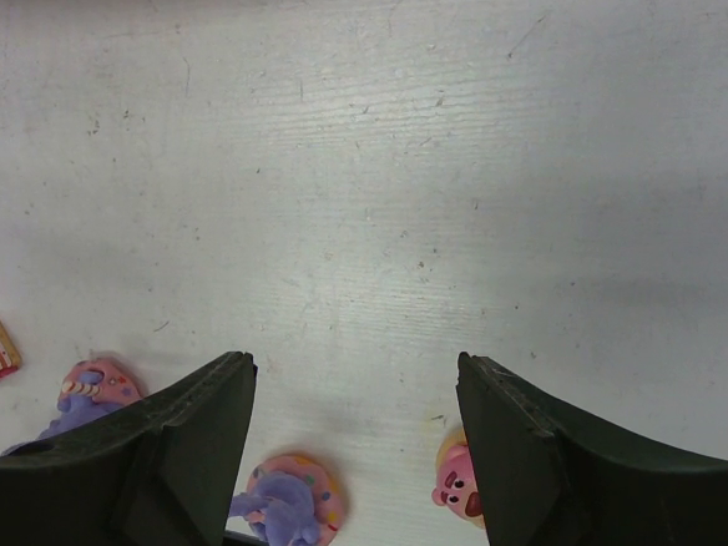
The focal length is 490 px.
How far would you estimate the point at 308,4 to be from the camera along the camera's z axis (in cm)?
24.0

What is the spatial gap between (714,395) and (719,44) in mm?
153

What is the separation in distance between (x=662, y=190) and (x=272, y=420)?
9.50 inches

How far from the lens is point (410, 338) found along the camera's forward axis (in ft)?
0.86

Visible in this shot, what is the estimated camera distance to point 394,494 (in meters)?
0.29

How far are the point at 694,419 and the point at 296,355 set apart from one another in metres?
0.20

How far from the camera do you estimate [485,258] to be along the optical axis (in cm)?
24.3

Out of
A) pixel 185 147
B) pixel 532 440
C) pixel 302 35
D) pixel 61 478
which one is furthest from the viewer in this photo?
pixel 185 147

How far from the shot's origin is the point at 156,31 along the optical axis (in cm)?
26.6

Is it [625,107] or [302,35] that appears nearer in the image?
[625,107]

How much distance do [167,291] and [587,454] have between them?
0.28 m

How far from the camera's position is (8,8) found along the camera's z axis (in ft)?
0.95

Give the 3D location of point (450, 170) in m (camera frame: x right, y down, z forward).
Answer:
(0.042, -0.050, 0.238)

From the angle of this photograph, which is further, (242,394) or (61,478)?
(242,394)

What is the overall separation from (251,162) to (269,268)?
0.194 ft

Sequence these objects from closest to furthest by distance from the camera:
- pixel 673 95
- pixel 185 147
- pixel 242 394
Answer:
pixel 242 394
pixel 673 95
pixel 185 147

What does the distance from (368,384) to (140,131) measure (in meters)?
0.20

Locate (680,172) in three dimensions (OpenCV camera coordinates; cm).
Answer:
(13.6, -4.3, 21.2)

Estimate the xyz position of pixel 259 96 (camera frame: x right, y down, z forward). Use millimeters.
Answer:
(-55, -93, 257)

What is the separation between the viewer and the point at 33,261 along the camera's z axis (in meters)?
0.33

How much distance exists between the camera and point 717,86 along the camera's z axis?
202mm

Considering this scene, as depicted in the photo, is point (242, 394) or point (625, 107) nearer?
point (242, 394)

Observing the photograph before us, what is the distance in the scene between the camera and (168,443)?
3.23 inches
